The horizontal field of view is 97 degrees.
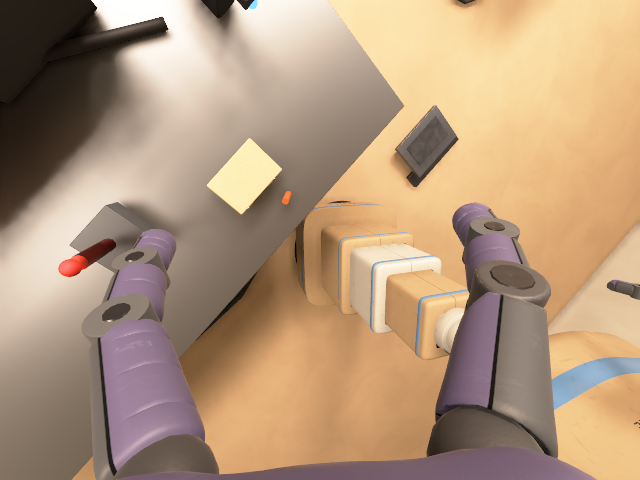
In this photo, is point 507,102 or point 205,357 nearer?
point 205,357

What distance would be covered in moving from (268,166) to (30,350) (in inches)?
24.87

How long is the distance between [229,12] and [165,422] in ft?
2.341

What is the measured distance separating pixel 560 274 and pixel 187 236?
2.750 metres

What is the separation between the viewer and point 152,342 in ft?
0.244

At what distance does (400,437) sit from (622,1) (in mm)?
3316

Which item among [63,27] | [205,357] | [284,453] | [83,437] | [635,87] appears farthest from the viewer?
[635,87]

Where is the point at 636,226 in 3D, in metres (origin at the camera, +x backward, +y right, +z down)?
(-2.366, 2.644, -0.113)

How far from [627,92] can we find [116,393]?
3.138 m

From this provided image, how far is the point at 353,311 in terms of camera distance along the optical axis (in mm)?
1184

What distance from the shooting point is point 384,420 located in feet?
6.760

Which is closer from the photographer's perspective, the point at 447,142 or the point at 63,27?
the point at 63,27

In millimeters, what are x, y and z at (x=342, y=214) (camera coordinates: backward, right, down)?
(-1376, 109, -124)

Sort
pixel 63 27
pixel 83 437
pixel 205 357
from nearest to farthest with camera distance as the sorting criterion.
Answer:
pixel 63 27, pixel 83 437, pixel 205 357

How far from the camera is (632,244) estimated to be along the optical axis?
2.304 m

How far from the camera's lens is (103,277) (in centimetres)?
60.2

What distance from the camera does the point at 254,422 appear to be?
1.742 m

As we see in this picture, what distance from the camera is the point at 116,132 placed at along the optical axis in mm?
550

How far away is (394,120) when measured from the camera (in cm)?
155.0

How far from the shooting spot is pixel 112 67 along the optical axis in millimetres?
526

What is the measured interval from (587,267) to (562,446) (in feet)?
8.877

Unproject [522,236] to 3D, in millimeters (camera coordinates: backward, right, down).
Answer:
(-2032, 1454, -25)

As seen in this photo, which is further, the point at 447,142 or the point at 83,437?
the point at 447,142
